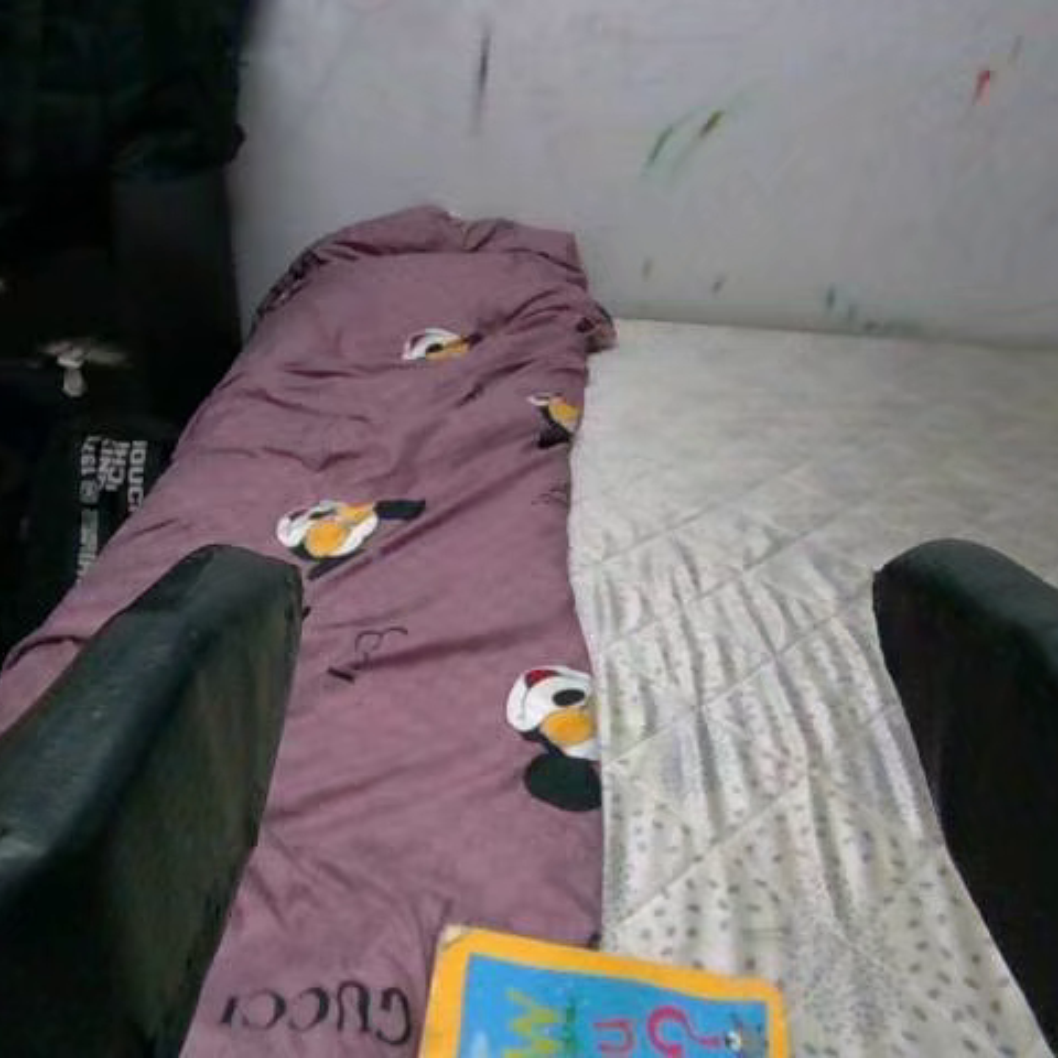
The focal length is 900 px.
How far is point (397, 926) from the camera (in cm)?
44.3
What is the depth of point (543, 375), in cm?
108.7
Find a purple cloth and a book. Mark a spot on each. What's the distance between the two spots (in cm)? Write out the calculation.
Purple cloth: at (406, 384), depth ≈ 103.9 cm
Book: at (510, 997), depth ≈ 42.8 cm
Gap across the image ≈ 40.5 cm
Depth gap = 103.9 − 42.8 = 61.1 cm
Total distance = √(gap across the image² + depth gap²) = √(40.5² + 61.1²) = 73.3 cm
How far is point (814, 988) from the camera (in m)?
0.473
